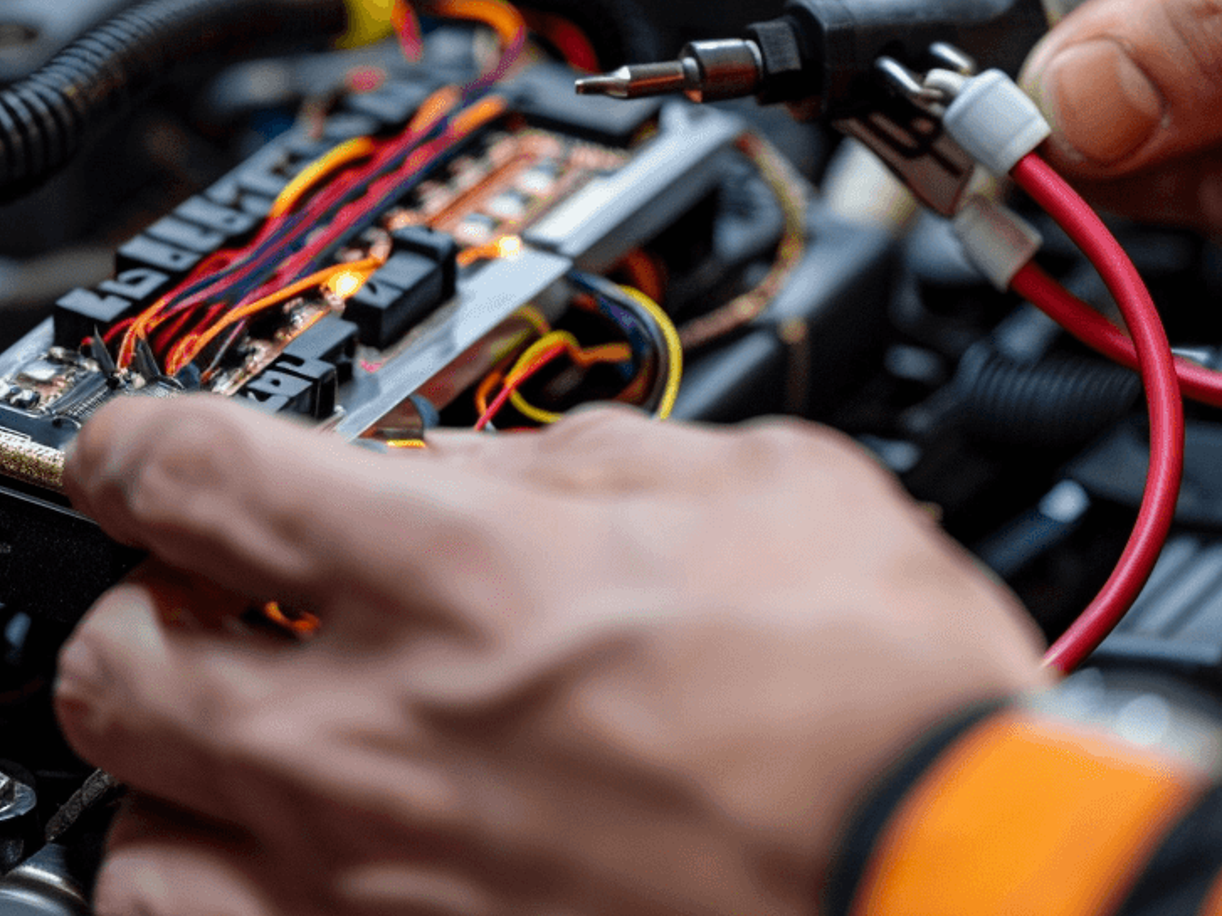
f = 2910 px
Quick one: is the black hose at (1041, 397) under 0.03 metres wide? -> yes
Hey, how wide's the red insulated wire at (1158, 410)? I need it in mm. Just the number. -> 6
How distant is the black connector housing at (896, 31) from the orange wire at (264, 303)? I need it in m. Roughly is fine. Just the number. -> 0.14
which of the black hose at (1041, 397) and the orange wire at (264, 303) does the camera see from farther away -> black hose
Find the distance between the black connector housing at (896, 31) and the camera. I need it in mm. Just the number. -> 584
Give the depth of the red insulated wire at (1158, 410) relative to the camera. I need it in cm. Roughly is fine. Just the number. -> 54
